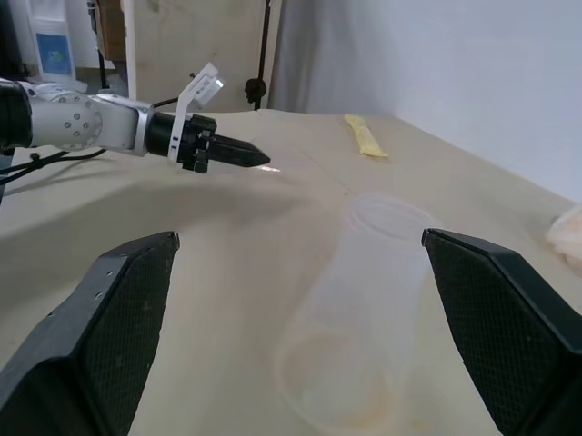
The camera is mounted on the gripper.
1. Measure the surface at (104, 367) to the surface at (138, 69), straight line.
Approximately 1201mm.
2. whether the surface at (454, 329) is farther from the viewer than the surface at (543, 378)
Yes.
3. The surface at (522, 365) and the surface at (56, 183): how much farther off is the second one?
Approximately 324mm.
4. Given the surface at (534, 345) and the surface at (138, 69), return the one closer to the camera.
The surface at (534, 345).
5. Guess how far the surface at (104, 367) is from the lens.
Approximately 61mm.
